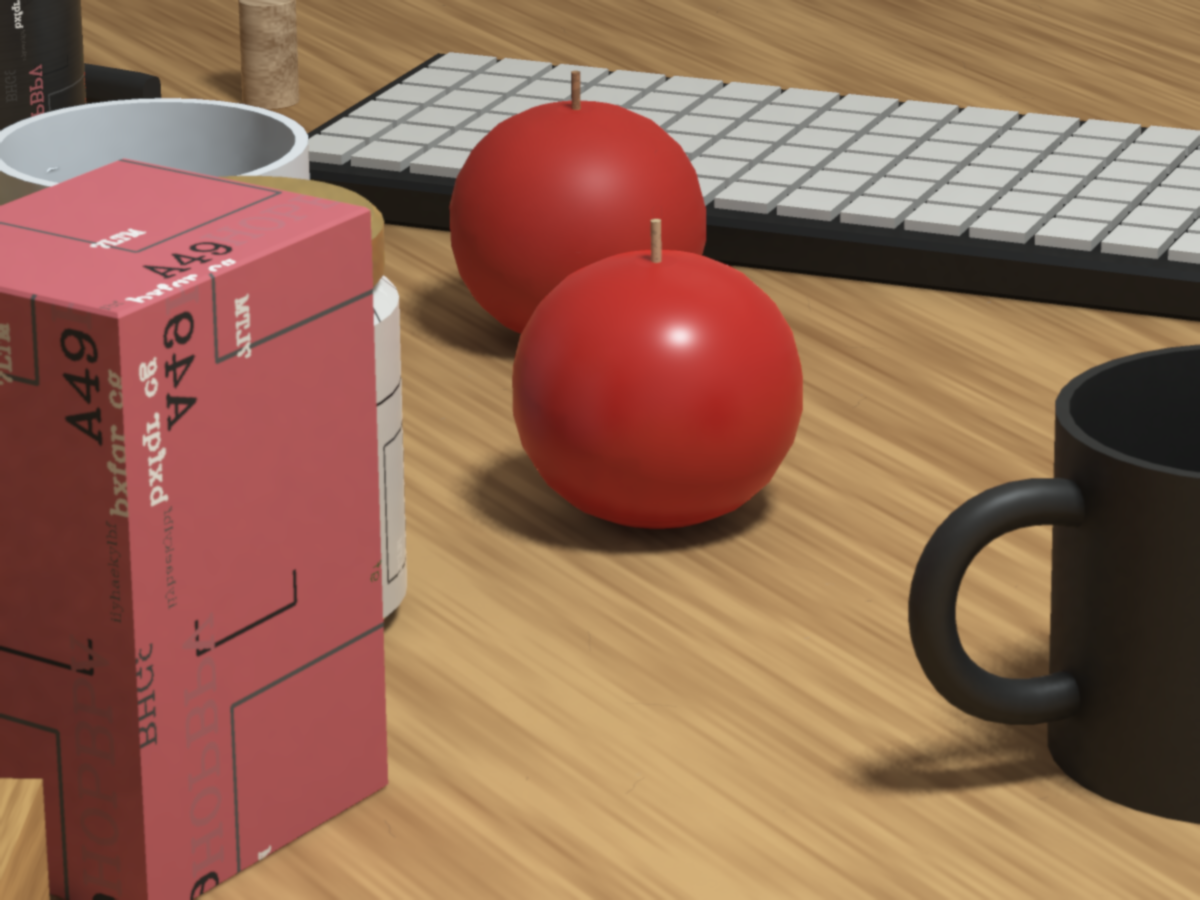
Need depth of the mug at (x=1100, y=587) from the camera. Measure in cm.
Answer:
97.4 centimetres, roughly.
Which is farther away in this picture, the spot at (x=161, y=440) or the spot at (x=408, y=423)?
Answer:
The spot at (x=408, y=423) is more distant.
How far is the spot at (x=408, y=509) from me, looking through this camera? Measure in cm.
Answer:
115.0 centimetres.
Which of the spot at (x=15, y=755) and the spot at (x=933, y=332) is at the front, depth-wise?
Answer:
The spot at (x=15, y=755) is nearer the lens.
Compute the norm of the vector from the spot at (x=161, y=440) to the mug at (x=1100, y=587). Measure in cm.
Answer:
Approximately 20.2 centimetres.
Check: the spot at (x=593, y=545) nearer than 270 centimetres to camera? Write 1 for yes and 0 for no.
Answer:
1
